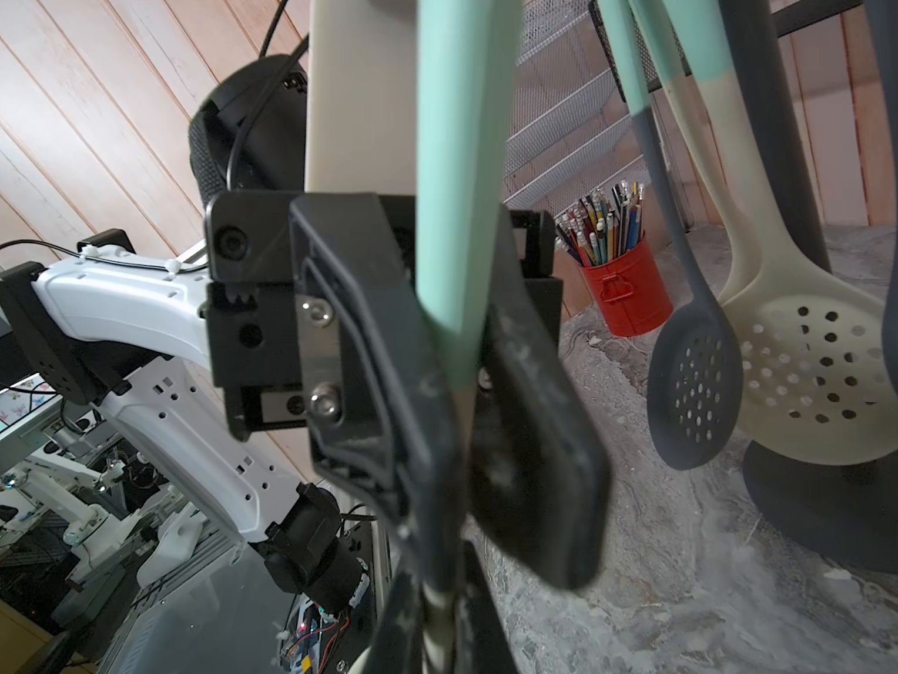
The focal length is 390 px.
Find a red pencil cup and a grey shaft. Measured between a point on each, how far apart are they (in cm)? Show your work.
Red pencil cup: at (627, 286), depth ≈ 53.4 cm
Grey shaft: at (749, 24), depth ≈ 17.6 cm
Difference in the image plane ≈ 13.1 cm
Depth difference = 53.4 - 17.6 = 35.8 cm
Straight-line distance = √(difference in the image plane² + depth difference²) = √(13.1² + 35.8²) = 38.1 cm
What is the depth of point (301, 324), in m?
0.093
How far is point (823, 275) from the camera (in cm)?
21.2
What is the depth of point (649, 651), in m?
0.282
